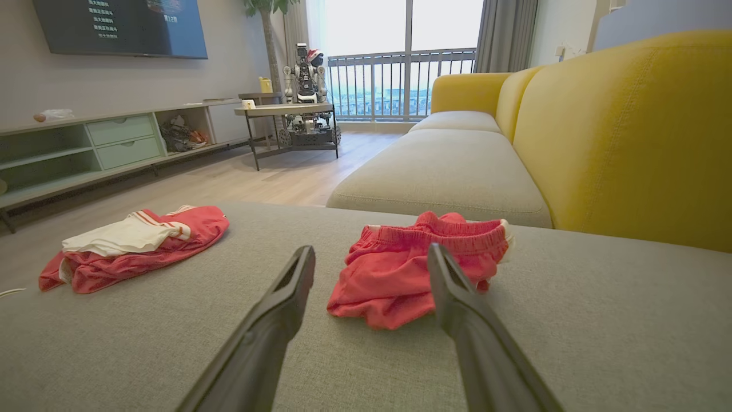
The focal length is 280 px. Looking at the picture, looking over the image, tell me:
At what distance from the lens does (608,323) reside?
0.261 metres

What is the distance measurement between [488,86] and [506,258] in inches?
105.97

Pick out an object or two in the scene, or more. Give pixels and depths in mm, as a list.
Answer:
- garment (400,269): 249 mm
- side table (283,109): 2121 mm

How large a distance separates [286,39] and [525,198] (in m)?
3.964

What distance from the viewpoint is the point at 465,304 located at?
8.0 centimetres

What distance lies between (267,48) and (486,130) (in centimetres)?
299.5

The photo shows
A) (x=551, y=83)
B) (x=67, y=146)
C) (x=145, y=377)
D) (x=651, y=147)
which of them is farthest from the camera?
(x=67, y=146)

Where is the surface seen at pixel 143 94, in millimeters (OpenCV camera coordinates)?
(-1789, -1088, 2202)

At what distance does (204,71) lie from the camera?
2683 mm

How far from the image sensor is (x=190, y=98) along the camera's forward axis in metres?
2.578

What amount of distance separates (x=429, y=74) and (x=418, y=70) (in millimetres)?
162

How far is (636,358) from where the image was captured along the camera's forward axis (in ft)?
0.746

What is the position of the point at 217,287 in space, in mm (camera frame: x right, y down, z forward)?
(-180, 70, 337)

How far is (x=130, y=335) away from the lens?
28.4cm

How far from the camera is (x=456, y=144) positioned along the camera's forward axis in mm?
1142

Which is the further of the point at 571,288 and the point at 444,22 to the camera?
the point at 444,22

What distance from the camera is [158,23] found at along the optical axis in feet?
7.121

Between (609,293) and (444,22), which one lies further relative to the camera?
(444,22)
